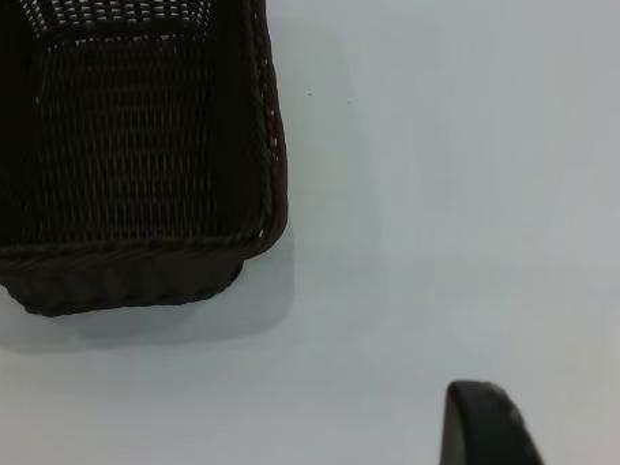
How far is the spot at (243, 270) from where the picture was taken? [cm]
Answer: roughly 55.4 centimeters
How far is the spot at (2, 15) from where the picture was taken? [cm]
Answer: roughly 57.3 centimeters
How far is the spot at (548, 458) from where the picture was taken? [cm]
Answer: roughly 49.5 centimeters
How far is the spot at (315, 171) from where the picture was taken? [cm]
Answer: roughly 60.4 centimeters
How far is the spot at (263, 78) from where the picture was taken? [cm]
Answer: roughly 52.9 centimeters
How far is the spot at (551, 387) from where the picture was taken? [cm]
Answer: roughly 52.3 centimeters
